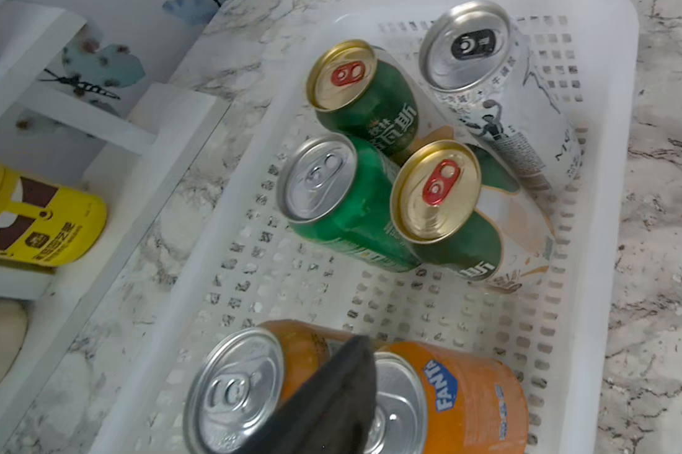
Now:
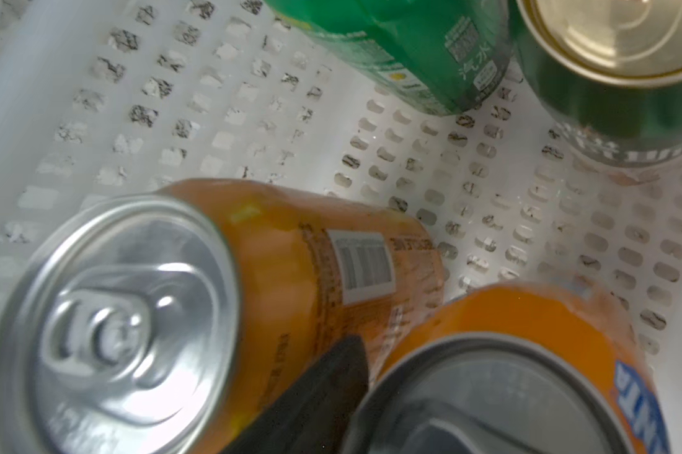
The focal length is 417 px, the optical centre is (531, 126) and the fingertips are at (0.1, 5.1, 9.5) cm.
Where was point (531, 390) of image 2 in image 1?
[392, 372]
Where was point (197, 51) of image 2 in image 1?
[263, 260]
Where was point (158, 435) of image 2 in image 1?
[249, 428]
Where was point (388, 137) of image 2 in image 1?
[375, 293]
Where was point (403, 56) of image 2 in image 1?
[366, 243]
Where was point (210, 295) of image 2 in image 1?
[273, 371]
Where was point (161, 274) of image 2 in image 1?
[255, 363]
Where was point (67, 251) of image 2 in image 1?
[217, 357]
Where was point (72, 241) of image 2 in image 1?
[219, 352]
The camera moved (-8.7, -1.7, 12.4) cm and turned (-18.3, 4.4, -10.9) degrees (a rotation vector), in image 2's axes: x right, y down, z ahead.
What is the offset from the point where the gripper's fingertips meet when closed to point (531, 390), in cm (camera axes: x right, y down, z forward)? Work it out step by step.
Match in image 1: (392, 372)
Lens distortion: small, but non-square pixels can throw off triangulation
Estimated depth ≈ 7.0 cm
Right of the camera ≈ 0.0 cm
Down from the camera ≈ 4.2 cm
Offset = (right, down, depth) − fingertips = (0.0, 4.2, 7.0) − (0.1, 5.1, 9.5) = (-0.1, -0.9, -2.5) cm
Would closing now pinch that exact spot? no
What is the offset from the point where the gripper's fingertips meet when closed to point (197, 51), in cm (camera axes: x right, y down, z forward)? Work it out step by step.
Match in image 1: (263, 260)
Lens distortion: small, but non-square pixels can throw off triangulation
Estimated depth ≈ 15.0 cm
Right of the camera ≈ -12.1 cm
Down from the camera ≈ -2.5 cm
Offset = (right, down, depth) − fingertips = (-12.1, -2.5, 15.0) − (0.1, 5.1, 9.5) = (-12.2, -7.6, 5.5) cm
Would closing now pinch that exact spot? no
